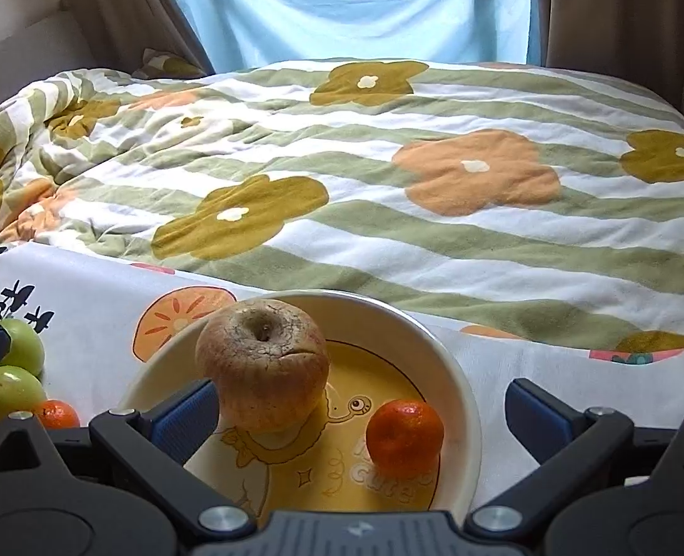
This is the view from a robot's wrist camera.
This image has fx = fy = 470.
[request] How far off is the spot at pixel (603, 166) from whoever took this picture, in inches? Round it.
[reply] 28 in
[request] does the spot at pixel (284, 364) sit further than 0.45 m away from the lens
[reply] no
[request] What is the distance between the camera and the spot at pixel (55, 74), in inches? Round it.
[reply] 53 in
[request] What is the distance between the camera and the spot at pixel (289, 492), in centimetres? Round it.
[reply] 22 cm
